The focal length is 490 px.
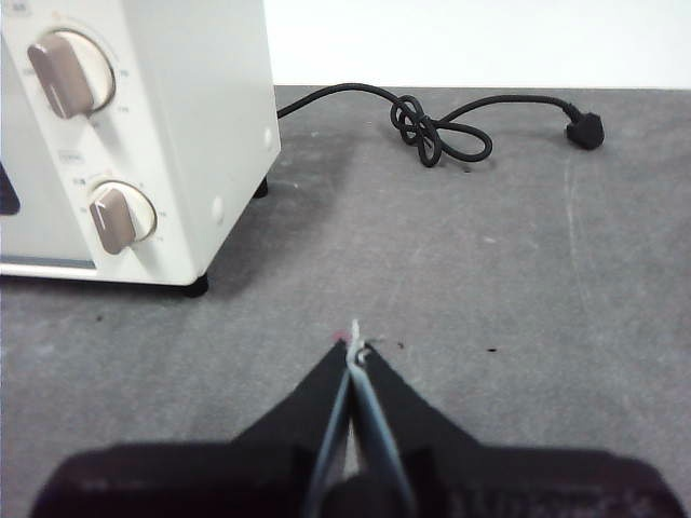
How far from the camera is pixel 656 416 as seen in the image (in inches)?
9.90

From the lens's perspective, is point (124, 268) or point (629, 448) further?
point (124, 268)

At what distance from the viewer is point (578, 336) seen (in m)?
0.30

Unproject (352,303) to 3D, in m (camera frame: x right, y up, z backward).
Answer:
(-0.001, -0.031, -0.325)

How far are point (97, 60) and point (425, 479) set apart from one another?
236 millimetres

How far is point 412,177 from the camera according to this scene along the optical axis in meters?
0.48

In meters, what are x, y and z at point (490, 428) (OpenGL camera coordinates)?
(0.069, -0.087, -0.247)

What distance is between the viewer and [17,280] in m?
0.35

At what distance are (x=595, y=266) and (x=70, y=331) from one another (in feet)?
1.18

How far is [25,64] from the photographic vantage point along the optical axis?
22.9 cm

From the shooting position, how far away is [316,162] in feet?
1.68

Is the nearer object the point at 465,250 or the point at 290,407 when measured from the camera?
the point at 290,407

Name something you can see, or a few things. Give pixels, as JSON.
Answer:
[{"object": "cord", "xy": [437, 128]}]

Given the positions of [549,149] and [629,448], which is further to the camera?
[549,149]

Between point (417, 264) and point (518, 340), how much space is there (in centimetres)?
9.4

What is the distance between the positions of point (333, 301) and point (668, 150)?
0.42m

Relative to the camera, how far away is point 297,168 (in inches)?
19.68

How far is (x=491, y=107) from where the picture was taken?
63.5 centimetres
